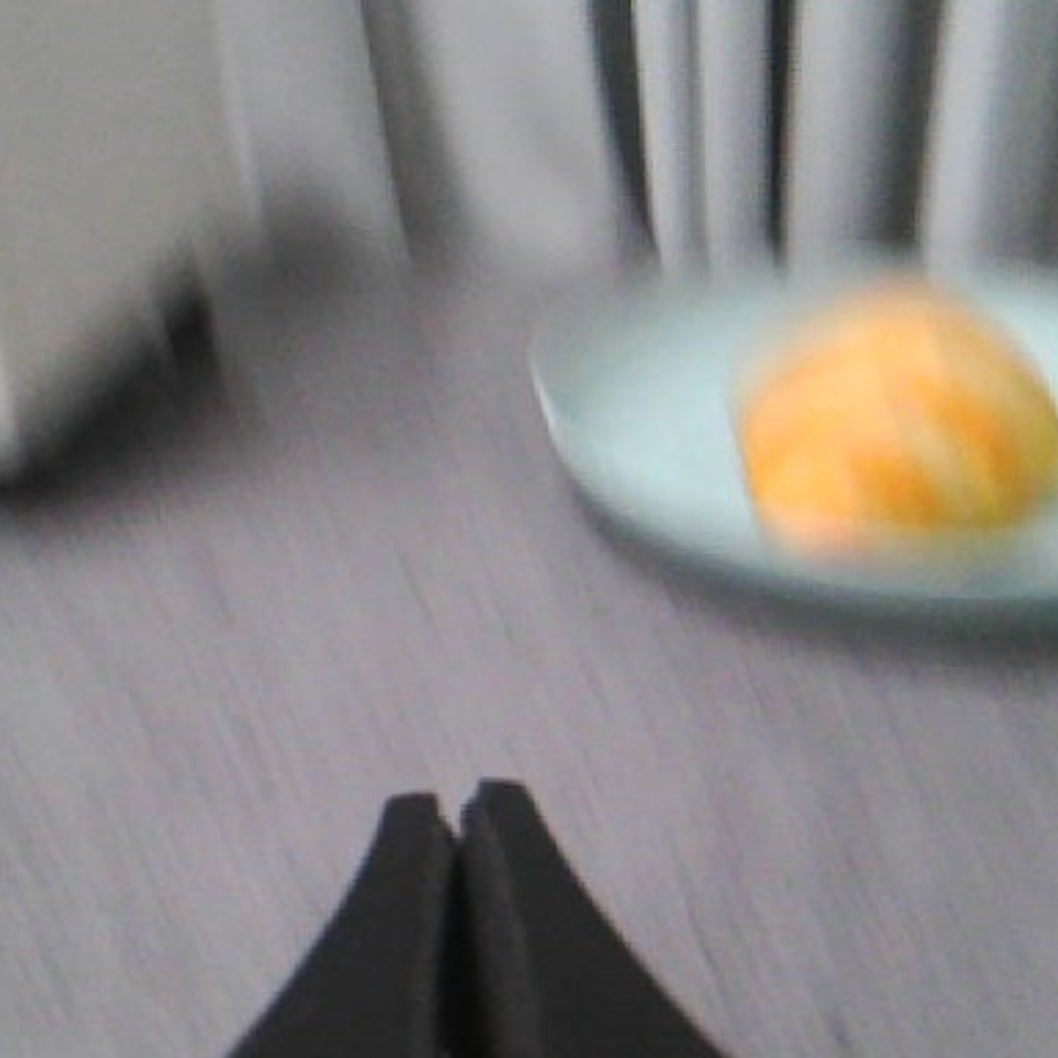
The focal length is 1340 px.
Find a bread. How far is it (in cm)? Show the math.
Position in the image: (902, 422)
Edges: (740, 440), (1046, 388)
Apparent size = √((1046 - 740)² + (440 - 388)²) = 310 px
Actual size ≈ 7.7 cm
Depth = focal length · actual size / apparent size = 1340 · 7.7 / 310 = 33.3 cm
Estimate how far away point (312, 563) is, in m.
0.371
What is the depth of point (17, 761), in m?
0.292
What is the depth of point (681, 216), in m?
0.599
